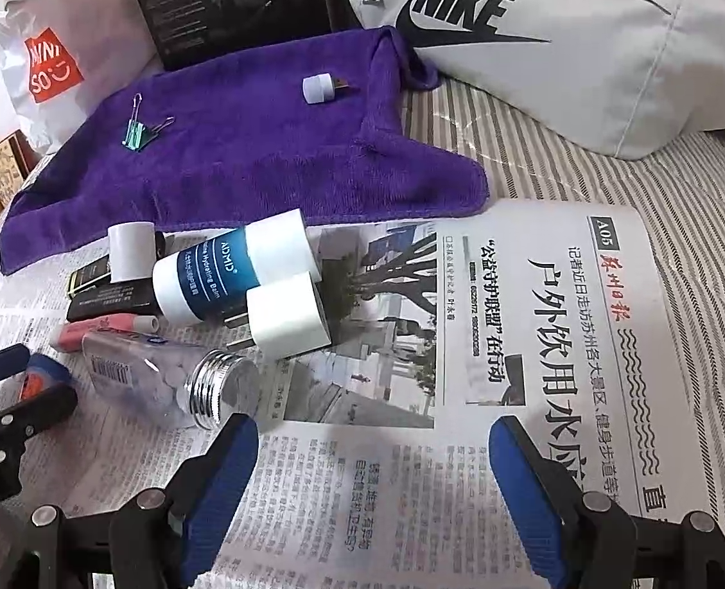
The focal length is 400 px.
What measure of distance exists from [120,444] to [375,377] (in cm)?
12.6

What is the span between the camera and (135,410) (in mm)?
144

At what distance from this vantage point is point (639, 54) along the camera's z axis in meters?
0.15

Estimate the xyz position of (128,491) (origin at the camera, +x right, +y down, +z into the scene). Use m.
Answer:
(-0.104, 0.085, 0.136)

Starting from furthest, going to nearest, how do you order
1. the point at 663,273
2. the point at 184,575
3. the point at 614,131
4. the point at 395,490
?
the point at 614,131 → the point at 663,273 → the point at 395,490 → the point at 184,575

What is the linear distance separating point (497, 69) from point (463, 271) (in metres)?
0.17

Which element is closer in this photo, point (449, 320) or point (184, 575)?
point (184, 575)

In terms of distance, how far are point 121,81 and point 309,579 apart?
501mm

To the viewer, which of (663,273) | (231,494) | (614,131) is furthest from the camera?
(614,131)

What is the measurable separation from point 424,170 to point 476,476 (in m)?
0.14

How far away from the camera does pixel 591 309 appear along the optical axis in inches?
6.19

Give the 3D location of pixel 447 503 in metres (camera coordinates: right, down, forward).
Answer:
(0.030, 0.073, 0.122)

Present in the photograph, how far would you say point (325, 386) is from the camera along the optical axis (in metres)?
0.16

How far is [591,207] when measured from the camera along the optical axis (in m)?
0.18

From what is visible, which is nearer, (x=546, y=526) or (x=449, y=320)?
(x=546, y=526)

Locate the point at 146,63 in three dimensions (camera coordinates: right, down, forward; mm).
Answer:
(-260, -282, 364)

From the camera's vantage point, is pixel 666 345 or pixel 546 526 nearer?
pixel 546 526

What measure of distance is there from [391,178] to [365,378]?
0.314 feet

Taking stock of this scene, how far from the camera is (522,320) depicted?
0.16 metres

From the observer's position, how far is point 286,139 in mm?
265

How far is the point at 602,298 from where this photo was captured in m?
0.16

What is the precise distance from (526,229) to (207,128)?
26.9 cm

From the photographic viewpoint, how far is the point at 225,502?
8.3cm
